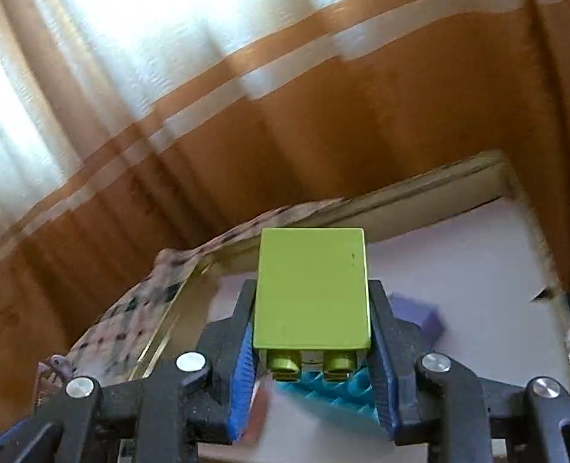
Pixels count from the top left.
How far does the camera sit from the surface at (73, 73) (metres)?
0.557 m

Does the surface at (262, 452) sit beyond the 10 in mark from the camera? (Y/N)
N

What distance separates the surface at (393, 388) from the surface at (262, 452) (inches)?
6.7 in

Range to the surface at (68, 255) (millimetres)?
1038 mm

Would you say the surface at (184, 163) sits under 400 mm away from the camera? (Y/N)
N

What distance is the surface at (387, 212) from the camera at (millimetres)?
279 mm

